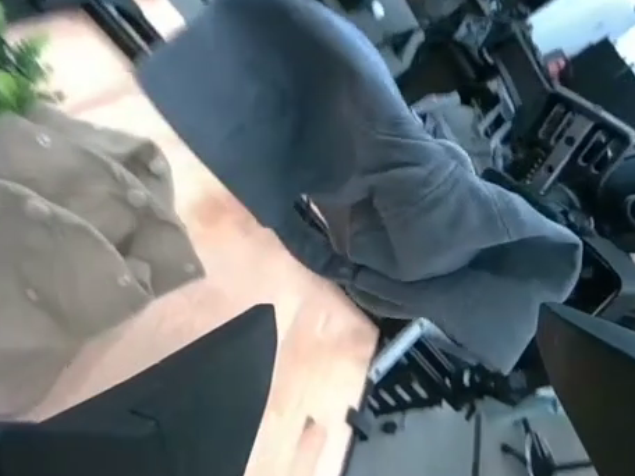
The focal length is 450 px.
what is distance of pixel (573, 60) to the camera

Around 4.406m.

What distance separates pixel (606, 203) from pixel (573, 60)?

roughly 5.108m

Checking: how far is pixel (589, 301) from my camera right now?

Its depth is about 0.273m.

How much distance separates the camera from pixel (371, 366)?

0.824m or so.

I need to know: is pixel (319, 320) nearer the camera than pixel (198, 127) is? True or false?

False

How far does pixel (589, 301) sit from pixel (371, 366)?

Approximately 0.589m.

